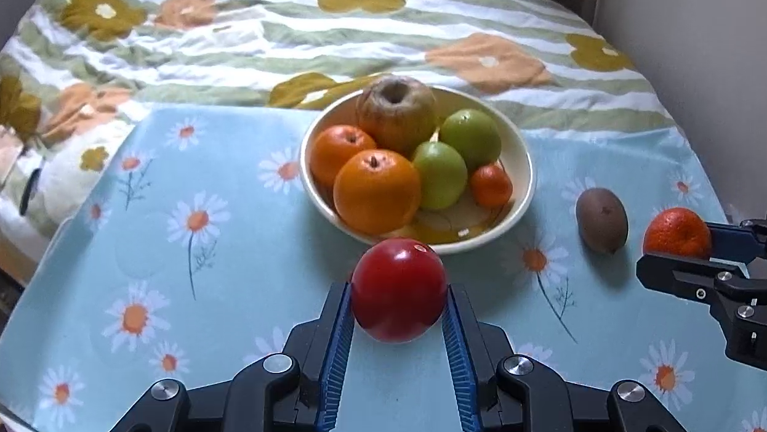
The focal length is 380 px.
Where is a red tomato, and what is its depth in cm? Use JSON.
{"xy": [399, 289], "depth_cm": 10.3}
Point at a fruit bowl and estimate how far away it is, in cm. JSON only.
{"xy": [524, 174], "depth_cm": 31.5}
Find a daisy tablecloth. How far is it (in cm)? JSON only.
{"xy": [229, 287], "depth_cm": 26.1}
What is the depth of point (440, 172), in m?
0.28
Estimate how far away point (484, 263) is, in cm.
28.9
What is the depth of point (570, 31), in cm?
101.7
